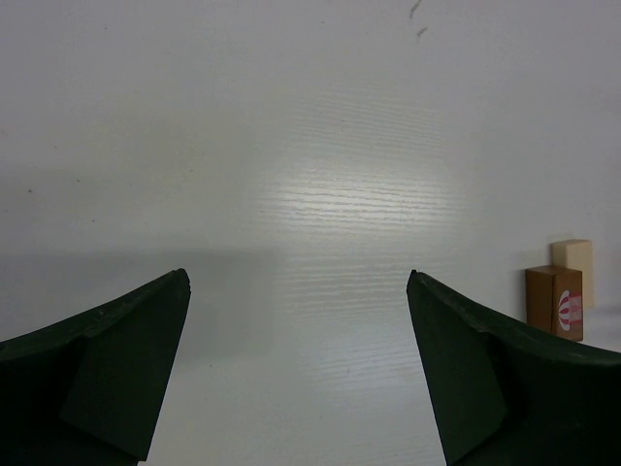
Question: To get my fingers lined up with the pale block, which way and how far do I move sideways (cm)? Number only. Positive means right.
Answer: 22.6

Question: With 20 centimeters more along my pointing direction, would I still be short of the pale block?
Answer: no

